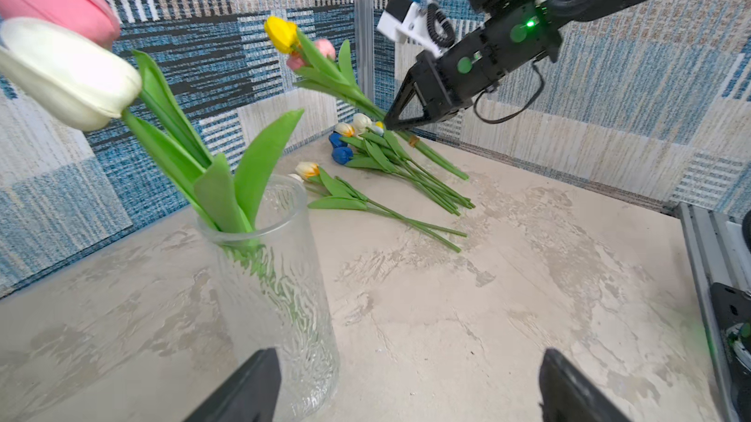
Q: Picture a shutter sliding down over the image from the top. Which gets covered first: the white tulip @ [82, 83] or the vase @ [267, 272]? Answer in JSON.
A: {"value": "the white tulip"}
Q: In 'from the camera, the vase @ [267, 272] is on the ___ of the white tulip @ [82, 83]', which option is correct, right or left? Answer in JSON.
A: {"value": "right"}
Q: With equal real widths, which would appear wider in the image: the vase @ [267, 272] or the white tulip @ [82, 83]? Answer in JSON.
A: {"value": "the white tulip"}
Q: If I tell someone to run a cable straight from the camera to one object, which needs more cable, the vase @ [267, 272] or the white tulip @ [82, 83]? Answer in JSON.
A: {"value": "the vase"}
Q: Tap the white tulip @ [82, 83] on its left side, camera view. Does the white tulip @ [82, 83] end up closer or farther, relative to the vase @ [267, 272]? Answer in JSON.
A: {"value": "closer"}
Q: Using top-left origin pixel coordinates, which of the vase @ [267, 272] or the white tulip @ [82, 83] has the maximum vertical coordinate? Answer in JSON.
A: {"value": "the vase"}
